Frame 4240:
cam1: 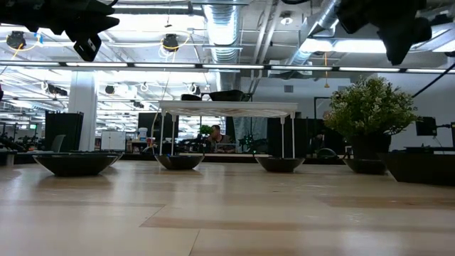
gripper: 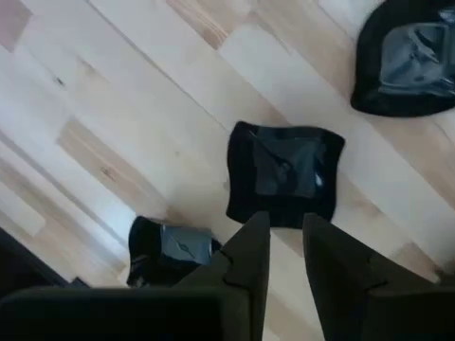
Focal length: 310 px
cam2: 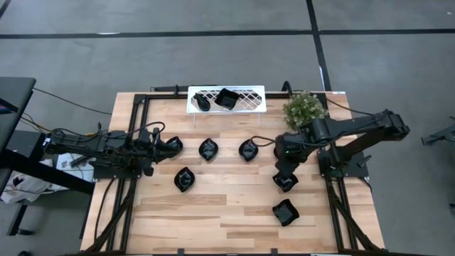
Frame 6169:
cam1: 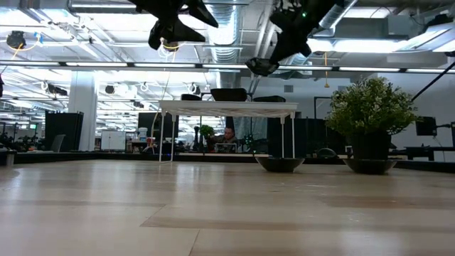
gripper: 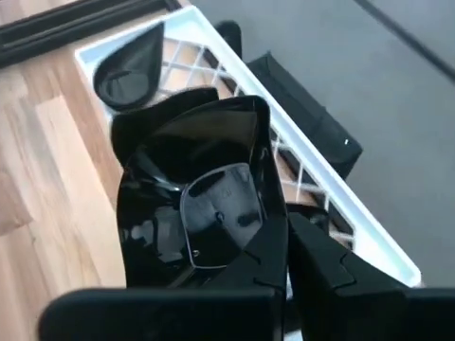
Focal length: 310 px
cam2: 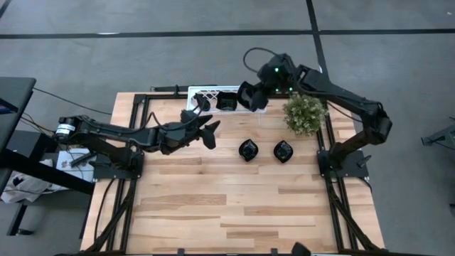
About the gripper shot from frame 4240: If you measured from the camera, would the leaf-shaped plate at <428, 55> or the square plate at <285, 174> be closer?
The leaf-shaped plate

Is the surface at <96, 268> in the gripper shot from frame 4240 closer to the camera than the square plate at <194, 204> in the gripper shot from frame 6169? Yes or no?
No

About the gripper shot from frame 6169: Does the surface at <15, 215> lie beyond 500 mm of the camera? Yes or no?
No

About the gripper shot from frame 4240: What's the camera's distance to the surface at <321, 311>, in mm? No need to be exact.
~83 mm

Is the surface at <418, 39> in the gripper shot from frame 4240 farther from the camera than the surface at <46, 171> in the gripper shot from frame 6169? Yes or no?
No

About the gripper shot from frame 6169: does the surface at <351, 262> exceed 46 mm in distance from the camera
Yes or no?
Yes

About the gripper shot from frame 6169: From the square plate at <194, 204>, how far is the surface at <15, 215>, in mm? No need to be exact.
~368 mm

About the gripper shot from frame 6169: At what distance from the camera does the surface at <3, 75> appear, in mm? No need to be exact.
~522 mm

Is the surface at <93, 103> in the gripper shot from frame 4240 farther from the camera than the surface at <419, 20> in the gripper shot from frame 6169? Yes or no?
No

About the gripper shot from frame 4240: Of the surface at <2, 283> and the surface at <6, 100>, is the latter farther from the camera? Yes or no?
No

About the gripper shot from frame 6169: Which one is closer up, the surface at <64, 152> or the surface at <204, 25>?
The surface at <204, 25>

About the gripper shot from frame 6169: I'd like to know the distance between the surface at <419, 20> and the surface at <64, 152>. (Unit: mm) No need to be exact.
~2165 mm

